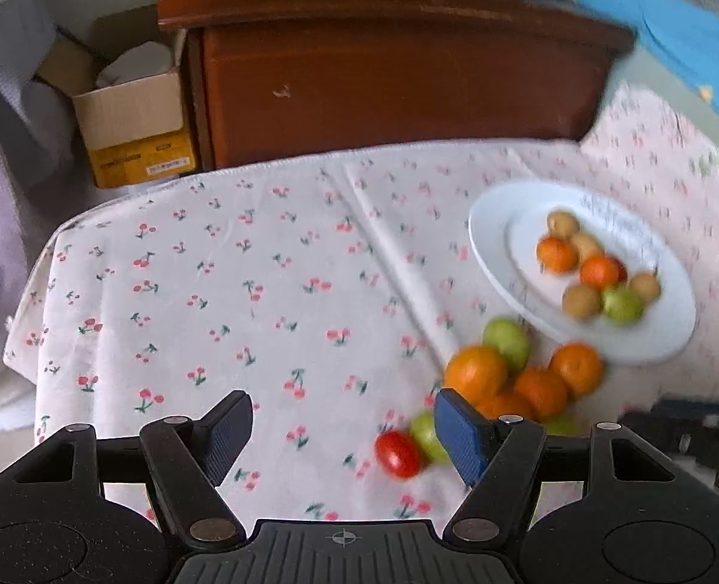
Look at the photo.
How do the surface at (286, 118) and the surface at (152, 392) compare, which is closer to the camera?
The surface at (152, 392)
From this vantage point, how far off is the surface at (181, 208)?
0.342 m
Say the depth of the surface at (670, 234).
0.383 m
The surface at (306, 263) is how far from the surface at (181, 208)?
0.122 m
Depth reading at the surface at (306, 263)?
0.312 m
Depth estimate for the surface at (250, 363), please.
0.250 m
What depth would a depth sensor at the camera report for the surface at (186, 349)?
0.251 m
The surface at (670, 234) to the surface at (250, 363), how far?
0.420 m
